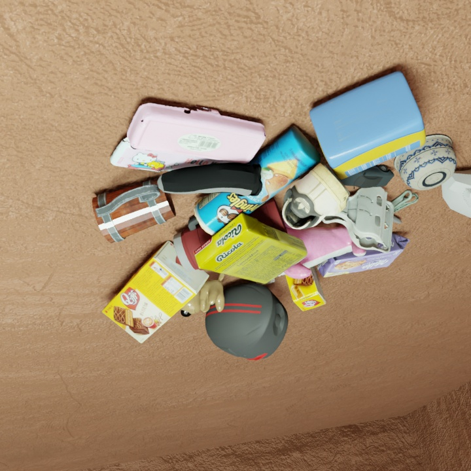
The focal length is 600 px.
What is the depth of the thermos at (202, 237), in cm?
110.8
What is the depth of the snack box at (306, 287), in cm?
136.7
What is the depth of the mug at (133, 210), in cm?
94.9
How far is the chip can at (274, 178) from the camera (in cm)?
99.4
